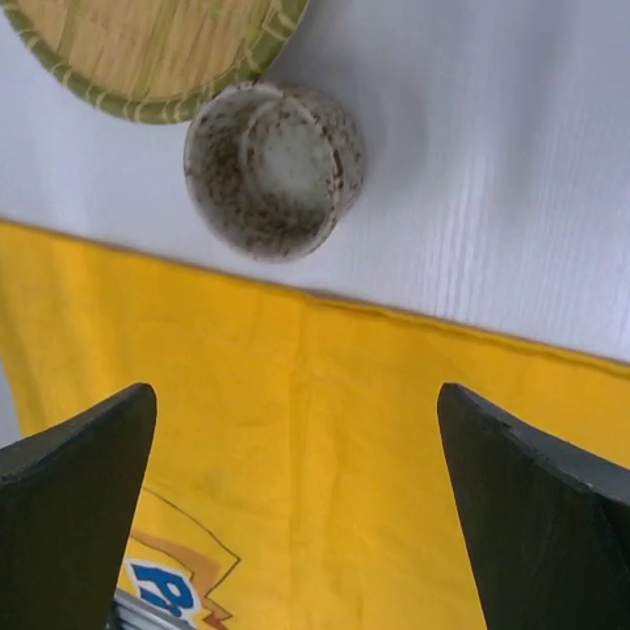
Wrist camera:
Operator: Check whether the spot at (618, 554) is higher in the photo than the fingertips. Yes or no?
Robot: no
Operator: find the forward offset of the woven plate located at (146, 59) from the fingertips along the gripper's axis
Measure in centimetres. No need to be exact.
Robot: 15 cm
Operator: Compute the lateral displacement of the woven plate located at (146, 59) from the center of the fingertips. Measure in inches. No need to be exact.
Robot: 3 in to the left
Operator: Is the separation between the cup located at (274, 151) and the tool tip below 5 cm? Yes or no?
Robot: no
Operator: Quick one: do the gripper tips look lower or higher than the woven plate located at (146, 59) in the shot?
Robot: lower
